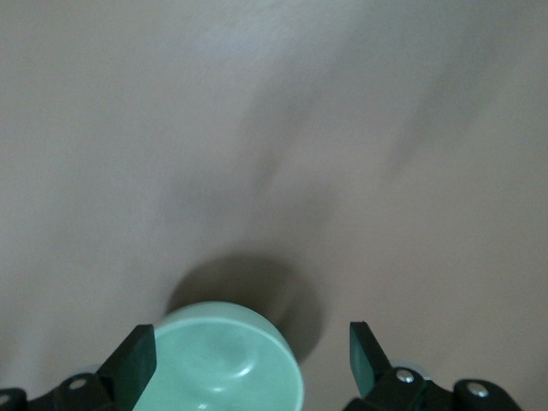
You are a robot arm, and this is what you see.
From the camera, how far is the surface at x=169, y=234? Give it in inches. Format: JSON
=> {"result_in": 10.3}
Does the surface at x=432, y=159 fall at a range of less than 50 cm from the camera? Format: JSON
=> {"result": true}
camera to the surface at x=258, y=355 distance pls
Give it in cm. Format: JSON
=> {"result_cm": 26.5}
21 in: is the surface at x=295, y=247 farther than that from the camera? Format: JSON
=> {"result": false}
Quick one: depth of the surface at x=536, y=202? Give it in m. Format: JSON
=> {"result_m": 0.269}
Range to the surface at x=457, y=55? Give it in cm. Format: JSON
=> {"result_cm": 23.4}
